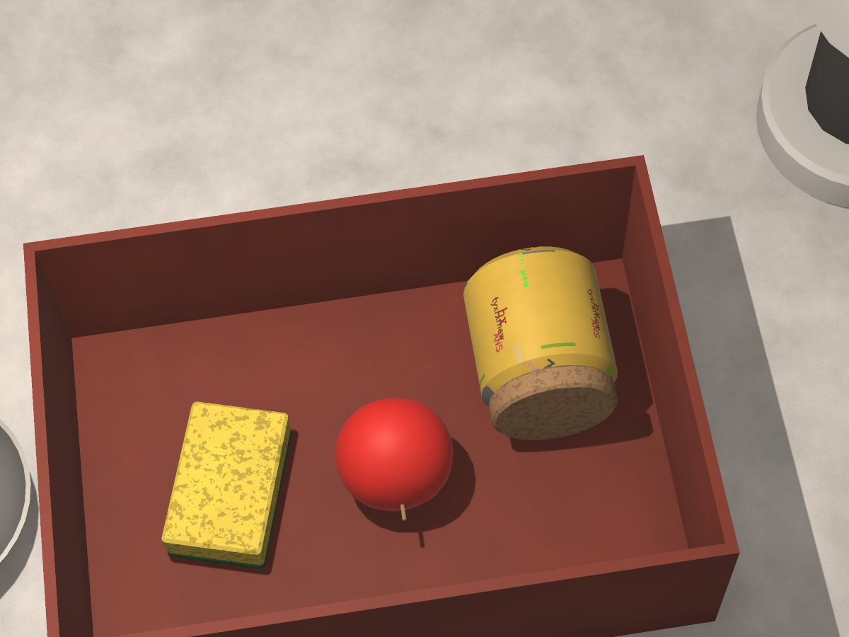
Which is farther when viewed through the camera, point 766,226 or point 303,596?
point 766,226

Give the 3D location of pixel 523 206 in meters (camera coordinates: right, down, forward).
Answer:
(0.062, -0.070, 1.173)

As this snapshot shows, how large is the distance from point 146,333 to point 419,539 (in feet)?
0.757

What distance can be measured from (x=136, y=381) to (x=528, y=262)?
269 millimetres

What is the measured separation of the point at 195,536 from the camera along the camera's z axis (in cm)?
114.1

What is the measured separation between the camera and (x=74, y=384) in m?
1.219

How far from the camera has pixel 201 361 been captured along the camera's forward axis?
1226 mm

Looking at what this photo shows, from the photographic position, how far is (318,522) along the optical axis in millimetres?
1173

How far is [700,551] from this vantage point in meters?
1.036

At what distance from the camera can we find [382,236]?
1180 millimetres

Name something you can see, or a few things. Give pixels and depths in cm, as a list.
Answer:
- jar [541, 343]: 113.1 cm

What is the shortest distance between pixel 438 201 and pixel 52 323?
249mm

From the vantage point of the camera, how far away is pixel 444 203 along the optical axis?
115.5 cm

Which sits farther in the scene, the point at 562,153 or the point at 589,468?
the point at 562,153

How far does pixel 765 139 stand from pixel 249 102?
1.172 feet

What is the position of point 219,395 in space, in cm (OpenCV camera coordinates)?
(-13.2, 4.9, 121.5)

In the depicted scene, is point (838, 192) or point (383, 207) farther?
point (838, 192)

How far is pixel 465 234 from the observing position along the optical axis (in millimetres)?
1193
